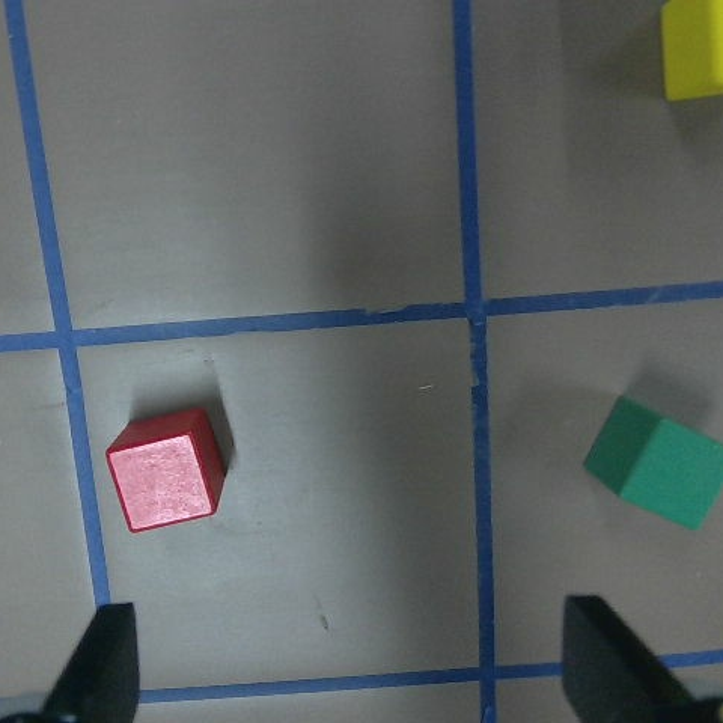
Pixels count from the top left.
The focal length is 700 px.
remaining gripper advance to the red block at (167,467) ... 20 cm.
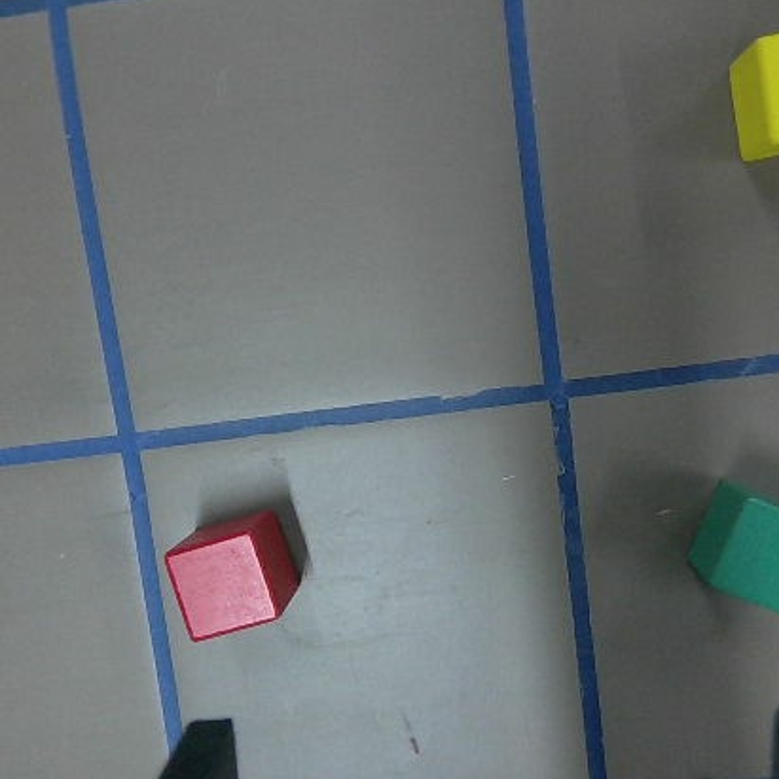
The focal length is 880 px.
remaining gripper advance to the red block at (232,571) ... 28 cm.
